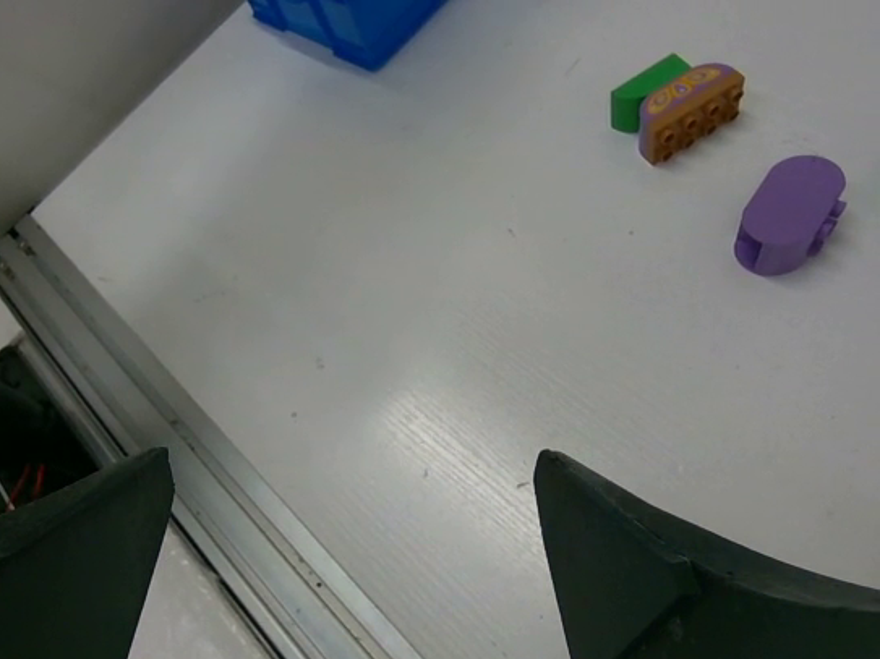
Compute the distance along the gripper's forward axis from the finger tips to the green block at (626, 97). 330 millimeters
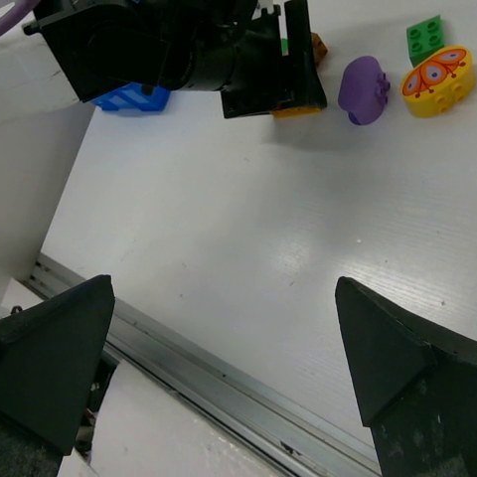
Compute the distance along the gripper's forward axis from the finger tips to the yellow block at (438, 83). 248 millimeters
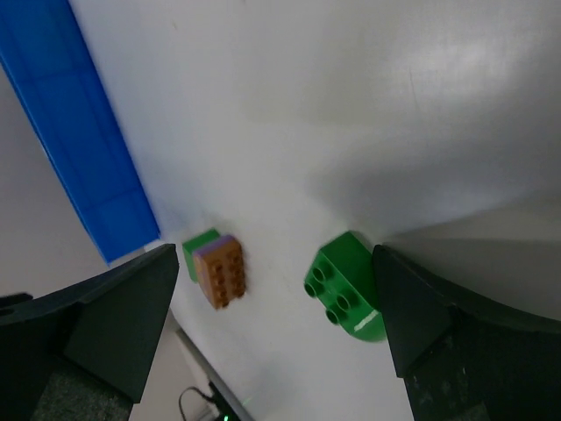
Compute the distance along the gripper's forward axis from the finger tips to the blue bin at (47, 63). 297 millimeters
